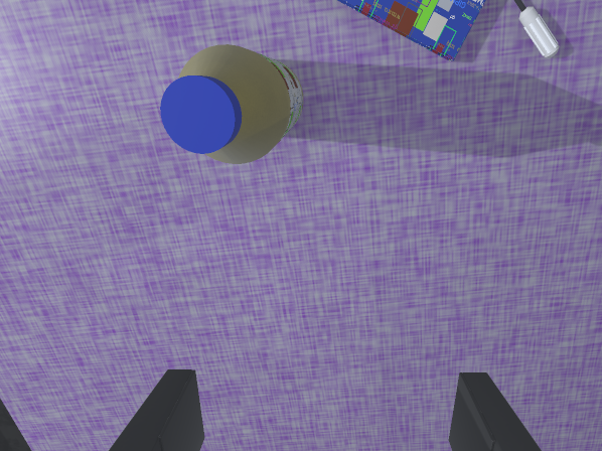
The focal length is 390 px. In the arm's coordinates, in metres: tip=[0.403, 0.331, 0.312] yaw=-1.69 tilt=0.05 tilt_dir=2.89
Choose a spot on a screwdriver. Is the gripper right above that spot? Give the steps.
Screwdriver: at (535, 25)
Spot straight below the gripper: (331, 177)
Offset right in the picture: about 0.152 m
Offset up in the picture: about 0.120 m
Picture right, in the arm's axes = (cos(yaw), sin(yaw)) = (cos(-1.69), sin(-1.69)) = (-0.119, -0.993)
Picture up, in the arm's axes = (-sin(yaw), cos(yaw)) = (0.993, -0.119)
Move = offset right * picture right + offset up * picture up = 0.152 * (-0.119, -0.993) + 0.120 * (0.993, -0.119) = (0.101, -0.165) m
Goal = tip + move = (0.403, 0.331) + (0.101, -0.165) = (0.504, 0.166) m
Length of the move = sqrt(0.101^2 + (-0.165)^2) = 0.193 m
Lined up (within 0.02 m)? 0.193 >= 0.02, so no
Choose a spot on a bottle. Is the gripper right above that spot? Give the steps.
Bottle: at (217, 110)
Spot straight below the gripper: (331, 177)
Offset right in the picture: about -0.046 m
Offset up in the picture: about 0.069 m
Picture right, in the arm's axes = (cos(yaw), sin(yaw)) = (cos(-1.69), sin(-1.69)) = (-0.119, -0.993)
Picture up, in the arm's axes = (-sin(yaw), cos(yaw)) = (0.993, -0.119)
Move = offset right * picture right + offset up * picture up = -0.046 * (-0.119, -0.993) + 0.069 * (0.993, -0.119) = (0.074, 0.037) m
Goal = tip + move = (0.403, 0.331) + (0.074, 0.037) = (0.477, 0.368) m
Length of the move = sqrt(0.074^2 + 0.037^2) = 0.083 m
Lined up (within 0.02 m)? 0.083 >= 0.02, so no
